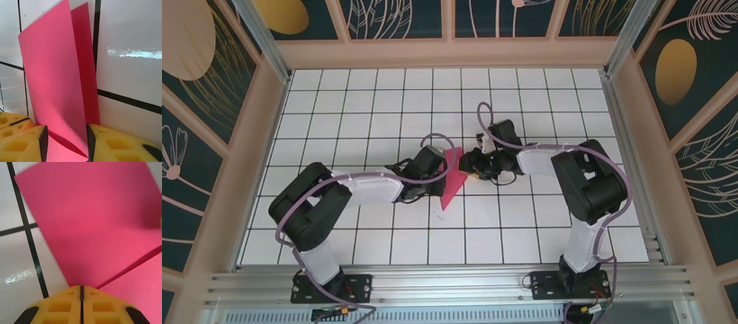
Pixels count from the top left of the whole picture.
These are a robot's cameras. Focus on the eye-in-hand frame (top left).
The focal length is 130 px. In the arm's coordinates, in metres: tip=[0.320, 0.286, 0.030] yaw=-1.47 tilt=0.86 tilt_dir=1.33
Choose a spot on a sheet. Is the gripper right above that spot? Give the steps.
Sheet: at (54, 84)
Going straight down, the gripper lands at: (82, 123)
Error right in the image ≈ -0.034 m
Error up in the image ≈ 0.027 m
Image right, in the arm's axes = (cos(yaw), sin(yaw)) = (cos(-1.47), sin(-1.47)) = (0.101, -0.995)
Image up, in the arm's axes = (-sin(yaw), cos(yaw)) = (0.995, 0.101)
Move = error right × image right + error up × image up = -0.034 × (0.101, -0.995) + 0.027 × (0.995, 0.101) = (0.023, 0.037) m
Goal = tip + move = (0.320, 0.286) + (0.023, 0.037) = (0.343, 0.323) m
Distance to move = √(0.023² + 0.037²) = 0.044 m
Lined up (within 0.02 m)? 0.044 ≥ 0.02, so no
